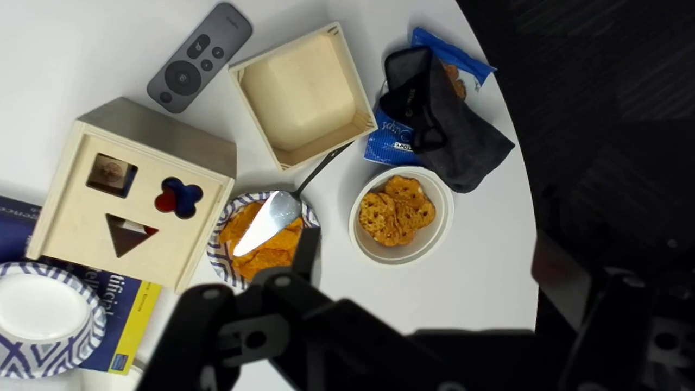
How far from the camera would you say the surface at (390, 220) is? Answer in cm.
57.3 centimetres
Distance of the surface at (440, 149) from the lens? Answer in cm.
52.1 centimetres
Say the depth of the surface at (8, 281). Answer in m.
0.451 metres
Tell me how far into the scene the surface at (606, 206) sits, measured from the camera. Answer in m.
1.692 metres
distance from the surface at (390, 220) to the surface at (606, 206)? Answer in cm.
152.0 centimetres
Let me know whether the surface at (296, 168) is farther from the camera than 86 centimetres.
no
